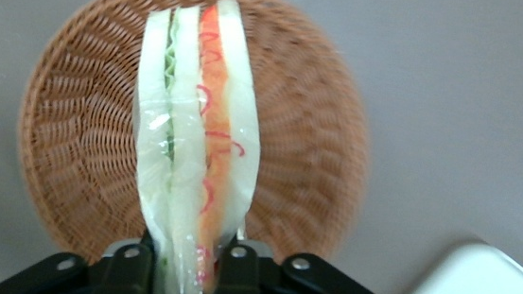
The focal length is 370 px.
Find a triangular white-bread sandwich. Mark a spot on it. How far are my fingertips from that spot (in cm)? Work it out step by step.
Where the fingertips would meet: pixel (196, 223), depth ≈ 16.3 cm
Triangular white-bread sandwich: pixel (195, 96), depth ≈ 14.7 cm
Ahead = object depth - fingertip depth = 14.7 - 16.3 = -1.6 cm
Right of the fingertips ≈ 0.1 cm
Down from the fingertips ≈ -5.6 cm
Straight-line distance = sqrt(ahead^2 + right^2 + down^2) = sqrt((-1.6)^2 + 0.1^2 + (-5.6)^2) = 5.8 cm
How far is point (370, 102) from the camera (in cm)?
33.8
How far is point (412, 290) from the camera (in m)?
0.358
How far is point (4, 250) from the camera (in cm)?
39.1
